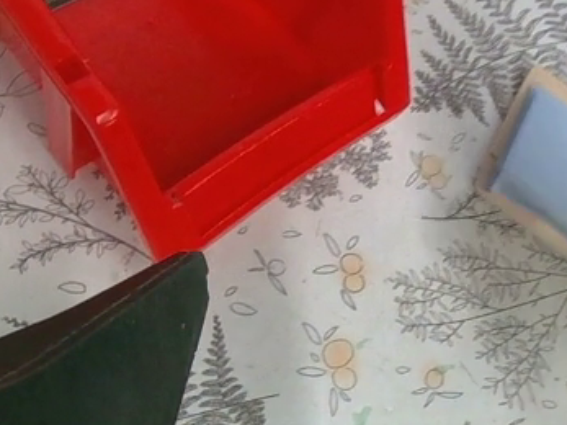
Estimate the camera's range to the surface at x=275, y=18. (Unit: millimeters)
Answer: 310 millimeters
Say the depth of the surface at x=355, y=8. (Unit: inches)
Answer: 10.4 inches
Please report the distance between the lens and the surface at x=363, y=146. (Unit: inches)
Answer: 12.2 inches
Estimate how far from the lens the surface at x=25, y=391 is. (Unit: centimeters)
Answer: 8.9 centimeters
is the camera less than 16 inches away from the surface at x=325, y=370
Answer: yes
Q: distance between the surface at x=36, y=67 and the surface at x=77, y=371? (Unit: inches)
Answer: 7.1 inches
